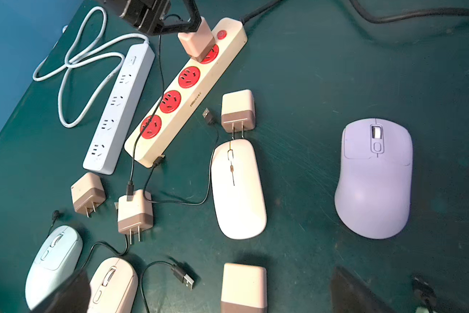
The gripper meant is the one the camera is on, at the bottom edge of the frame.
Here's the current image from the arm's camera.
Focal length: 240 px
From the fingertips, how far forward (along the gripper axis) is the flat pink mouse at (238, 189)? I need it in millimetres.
About 169 millimetres.
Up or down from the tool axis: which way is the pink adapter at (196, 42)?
Up.
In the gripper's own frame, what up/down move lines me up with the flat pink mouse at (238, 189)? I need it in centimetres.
7.2 centimetres down.
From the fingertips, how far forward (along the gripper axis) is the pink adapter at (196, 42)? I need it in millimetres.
About 310 millimetres.
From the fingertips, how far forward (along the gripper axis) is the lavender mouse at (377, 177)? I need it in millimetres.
About 128 millimetres.
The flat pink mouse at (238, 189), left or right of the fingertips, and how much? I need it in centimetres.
3.8 centimetres right.
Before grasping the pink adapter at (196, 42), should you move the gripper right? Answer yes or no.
No.
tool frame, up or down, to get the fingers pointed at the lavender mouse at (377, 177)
Down.
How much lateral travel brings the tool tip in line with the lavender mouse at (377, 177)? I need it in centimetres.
15.9 centimetres right.
